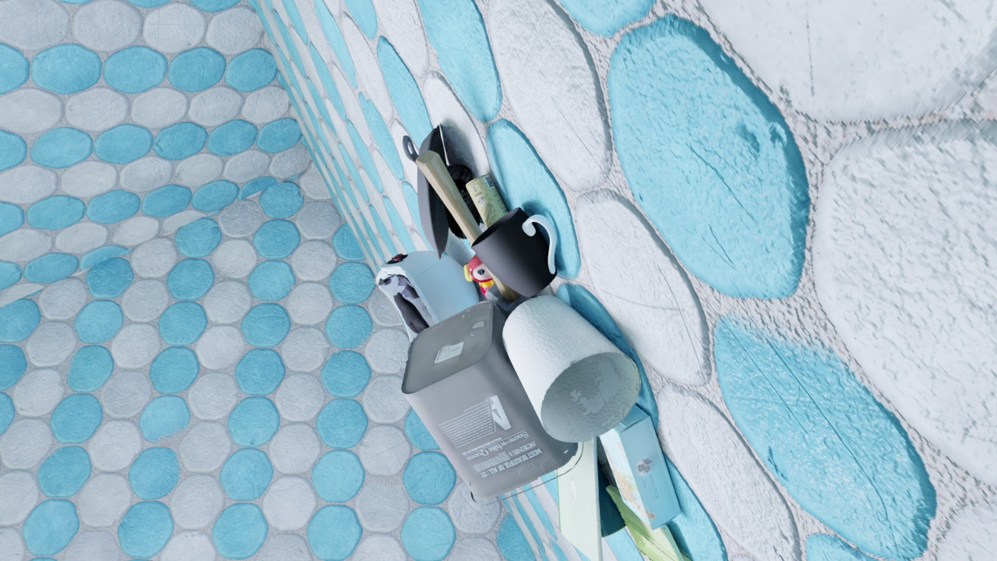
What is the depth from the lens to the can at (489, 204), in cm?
102.7
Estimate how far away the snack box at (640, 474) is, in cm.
94.6
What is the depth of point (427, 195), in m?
1.06
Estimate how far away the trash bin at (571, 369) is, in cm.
91.0
